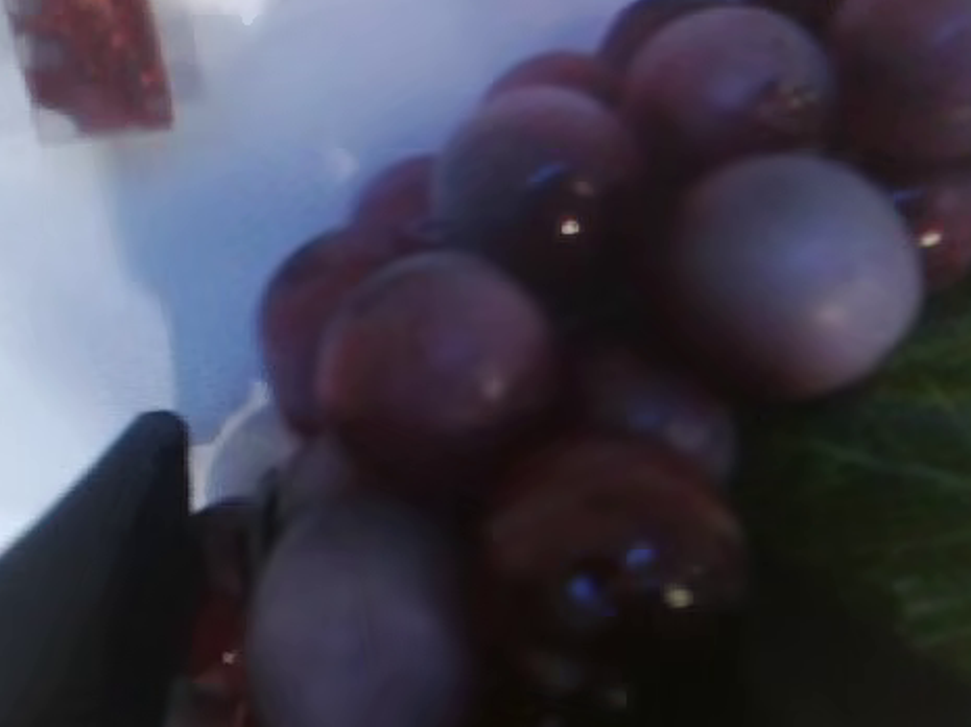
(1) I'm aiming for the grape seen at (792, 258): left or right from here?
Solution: right
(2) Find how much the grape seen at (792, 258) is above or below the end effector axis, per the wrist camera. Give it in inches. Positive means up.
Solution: +1.7
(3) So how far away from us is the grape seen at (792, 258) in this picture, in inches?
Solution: 3.1
